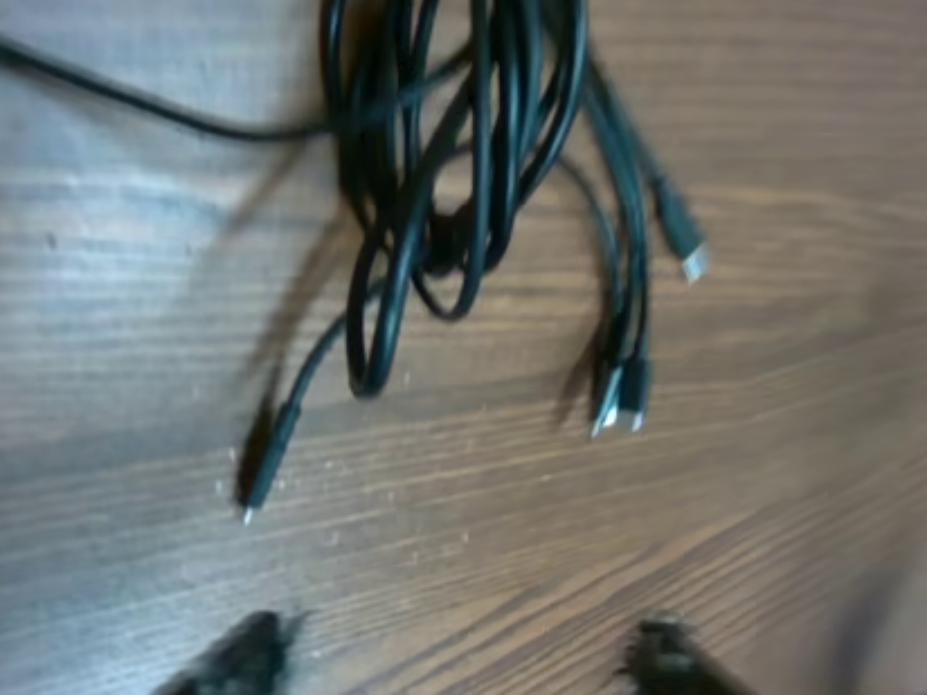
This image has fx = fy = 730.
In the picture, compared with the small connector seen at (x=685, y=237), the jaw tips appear lower.
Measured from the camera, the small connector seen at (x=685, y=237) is 31.6 centimeters away.
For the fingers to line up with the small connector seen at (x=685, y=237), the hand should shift 9.3 centimeters to the right.
